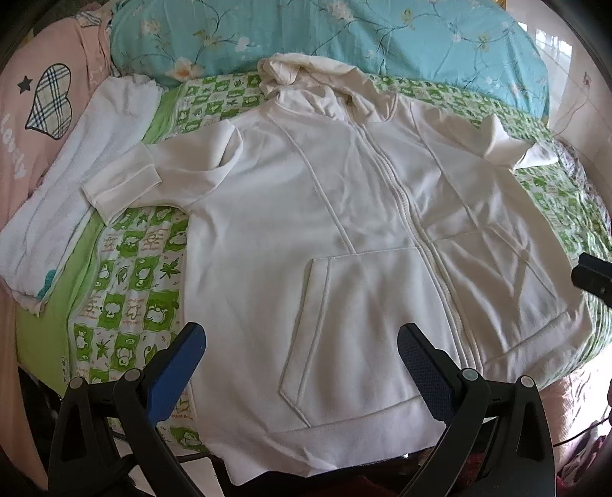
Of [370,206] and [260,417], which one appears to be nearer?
[260,417]

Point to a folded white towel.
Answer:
[77,172]

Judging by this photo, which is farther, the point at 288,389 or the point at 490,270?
the point at 490,270

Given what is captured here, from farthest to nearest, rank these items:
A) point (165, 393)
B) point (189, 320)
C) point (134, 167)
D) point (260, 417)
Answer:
point (134, 167)
point (189, 320)
point (260, 417)
point (165, 393)

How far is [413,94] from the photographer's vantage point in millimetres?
427

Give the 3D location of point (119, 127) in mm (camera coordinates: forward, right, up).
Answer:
(386, -446, 321)

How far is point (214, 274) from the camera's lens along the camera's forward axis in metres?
0.231

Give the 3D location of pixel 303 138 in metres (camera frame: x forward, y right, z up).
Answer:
(0.351, 0.004, 0.194)

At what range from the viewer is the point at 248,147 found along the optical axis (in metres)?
0.342

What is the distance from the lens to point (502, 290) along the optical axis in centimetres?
19.7

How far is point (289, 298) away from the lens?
0.720 feet

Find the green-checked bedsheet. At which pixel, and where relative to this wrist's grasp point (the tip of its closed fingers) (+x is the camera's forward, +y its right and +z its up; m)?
(126, 275), offset (0.111, -0.222, 0.012)

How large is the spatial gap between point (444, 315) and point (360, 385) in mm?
111

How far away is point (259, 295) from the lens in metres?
0.221

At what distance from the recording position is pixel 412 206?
28.4 cm

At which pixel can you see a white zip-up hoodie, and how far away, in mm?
[344, 248], 248 mm

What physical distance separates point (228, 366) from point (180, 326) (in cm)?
6.6

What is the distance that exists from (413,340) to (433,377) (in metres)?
0.023

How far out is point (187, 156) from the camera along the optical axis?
1.089 ft

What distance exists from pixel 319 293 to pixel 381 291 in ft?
0.197
